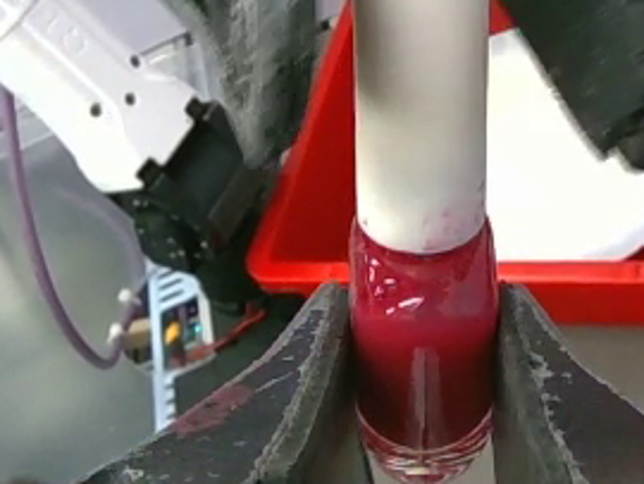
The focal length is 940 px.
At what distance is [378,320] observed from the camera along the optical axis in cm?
11.9

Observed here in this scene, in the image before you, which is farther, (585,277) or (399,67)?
(585,277)

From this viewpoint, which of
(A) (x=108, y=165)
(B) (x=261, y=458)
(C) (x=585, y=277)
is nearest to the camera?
(B) (x=261, y=458)

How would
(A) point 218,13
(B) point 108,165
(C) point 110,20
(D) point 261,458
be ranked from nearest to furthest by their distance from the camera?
(D) point 261,458 → (A) point 218,13 → (B) point 108,165 → (C) point 110,20

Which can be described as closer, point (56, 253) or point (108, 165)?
point (108, 165)

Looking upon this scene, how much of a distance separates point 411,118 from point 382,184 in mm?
11

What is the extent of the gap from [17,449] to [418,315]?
1.978ft

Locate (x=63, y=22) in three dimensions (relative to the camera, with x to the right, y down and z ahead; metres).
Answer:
(-0.131, -0.112, 0.492)

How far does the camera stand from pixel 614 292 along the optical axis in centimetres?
45.9

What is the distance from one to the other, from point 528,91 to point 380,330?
526mm

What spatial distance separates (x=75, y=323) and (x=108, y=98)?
257mm

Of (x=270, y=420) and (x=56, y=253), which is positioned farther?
(x=56, y=253)

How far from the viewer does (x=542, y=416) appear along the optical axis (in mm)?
96

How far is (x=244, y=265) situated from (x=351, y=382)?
484 mm

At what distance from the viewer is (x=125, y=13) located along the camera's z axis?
0.855 meters

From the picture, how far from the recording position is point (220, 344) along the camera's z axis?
24.90 inches

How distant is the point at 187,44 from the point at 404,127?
790 mm

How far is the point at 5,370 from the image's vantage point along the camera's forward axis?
2.347 feet

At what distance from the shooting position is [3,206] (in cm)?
83.5

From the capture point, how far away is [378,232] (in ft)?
0.383

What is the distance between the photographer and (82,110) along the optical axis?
1.657 feet

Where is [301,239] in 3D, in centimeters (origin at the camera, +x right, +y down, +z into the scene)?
(-1.1, -0.2, 59.4)

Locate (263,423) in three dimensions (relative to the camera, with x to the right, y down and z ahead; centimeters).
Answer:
(-0.5, 1.8, 9.6)
